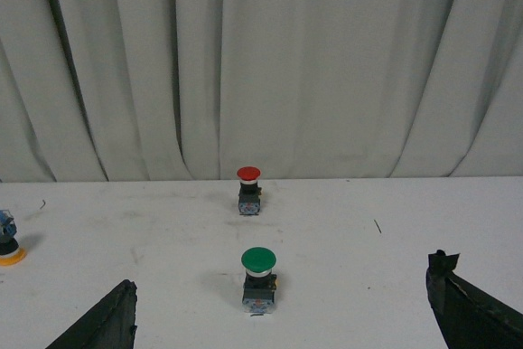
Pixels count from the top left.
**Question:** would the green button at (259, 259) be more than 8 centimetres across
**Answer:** no

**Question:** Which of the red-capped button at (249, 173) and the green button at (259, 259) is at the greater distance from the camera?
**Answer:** the red-capped button

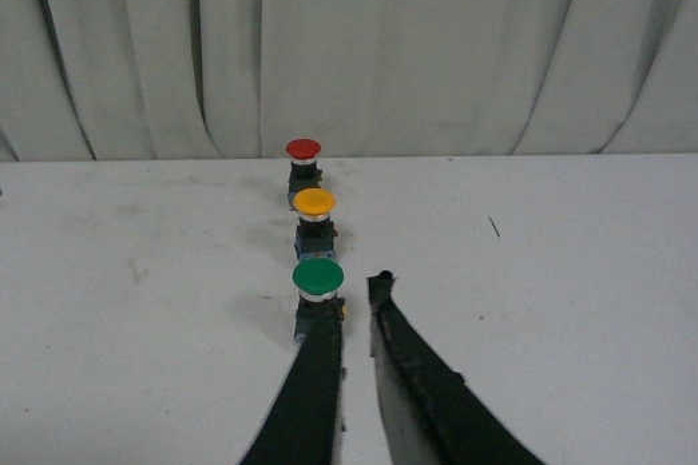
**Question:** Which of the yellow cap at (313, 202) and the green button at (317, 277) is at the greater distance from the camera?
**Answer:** the yellow cap

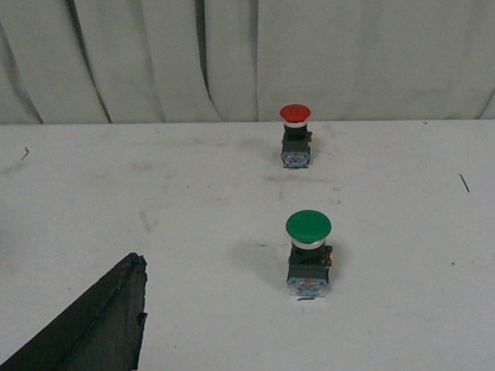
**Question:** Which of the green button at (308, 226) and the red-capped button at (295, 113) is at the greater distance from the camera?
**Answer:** the red-capped button

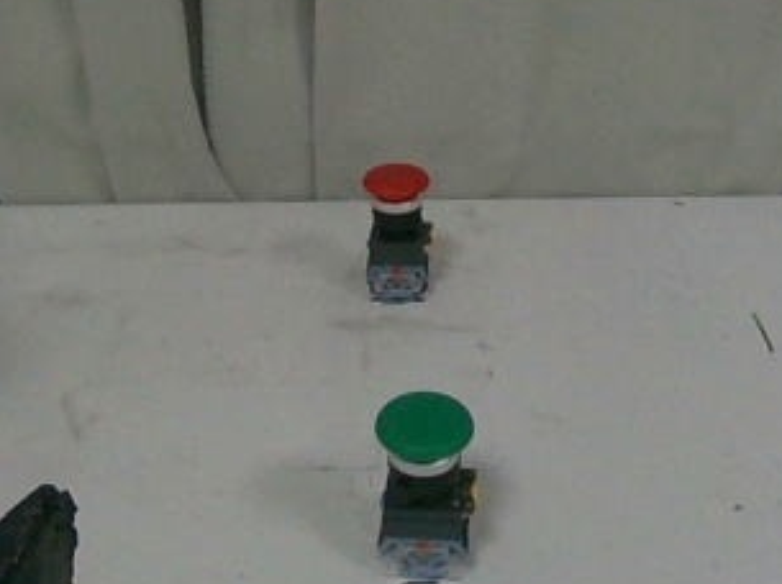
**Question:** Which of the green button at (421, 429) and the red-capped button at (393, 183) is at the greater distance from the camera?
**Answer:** the red-capped button

